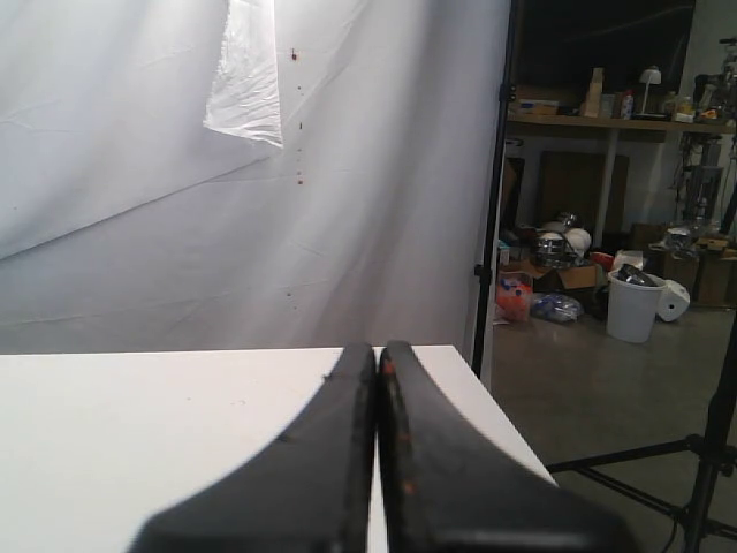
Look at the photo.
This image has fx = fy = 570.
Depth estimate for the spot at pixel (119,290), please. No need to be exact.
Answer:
114 cm.
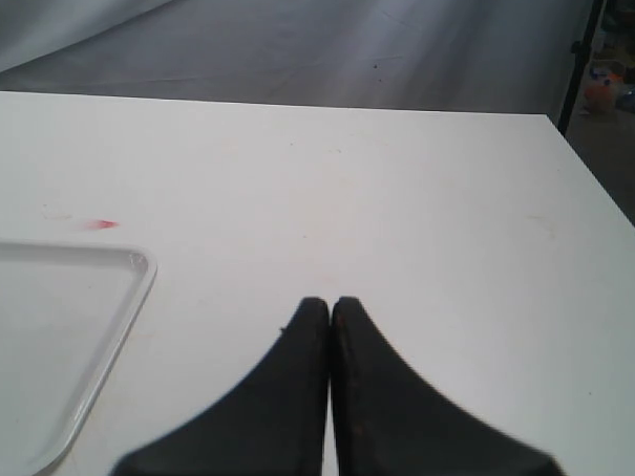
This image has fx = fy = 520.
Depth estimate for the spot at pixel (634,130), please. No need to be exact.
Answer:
225 cm.
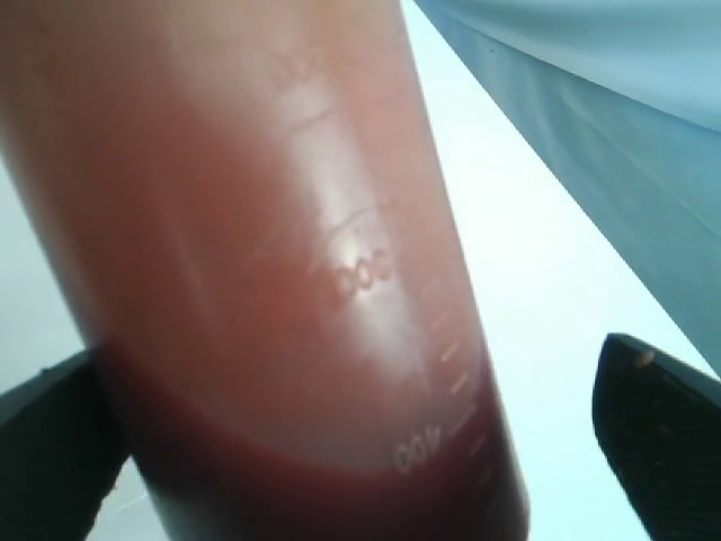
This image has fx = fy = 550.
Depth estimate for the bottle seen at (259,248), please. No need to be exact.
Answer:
8 cm.
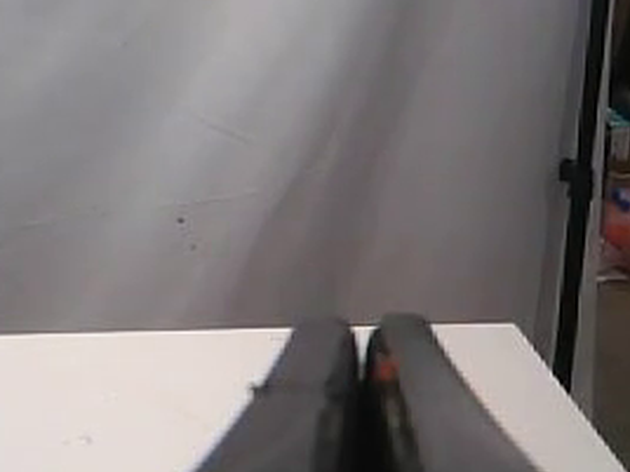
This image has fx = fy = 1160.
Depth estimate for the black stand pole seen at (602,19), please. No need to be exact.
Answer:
128 cm.
